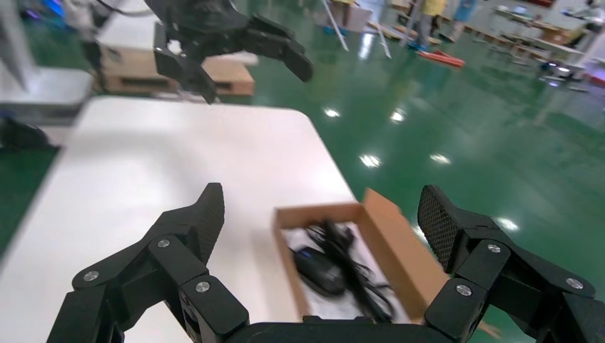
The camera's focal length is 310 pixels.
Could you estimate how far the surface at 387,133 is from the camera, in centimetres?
Looks like 256.9 centimetres.

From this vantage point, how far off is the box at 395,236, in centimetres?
I'd say 54.0 centimetres.

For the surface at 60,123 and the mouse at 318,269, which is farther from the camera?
the surface at 60,123

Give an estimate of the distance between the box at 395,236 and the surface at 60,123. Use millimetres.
1774 millimetres

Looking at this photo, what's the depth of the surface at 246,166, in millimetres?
Approximately 692 millimetres.

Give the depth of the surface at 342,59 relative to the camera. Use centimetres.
It's about 378.7 centimetres away.

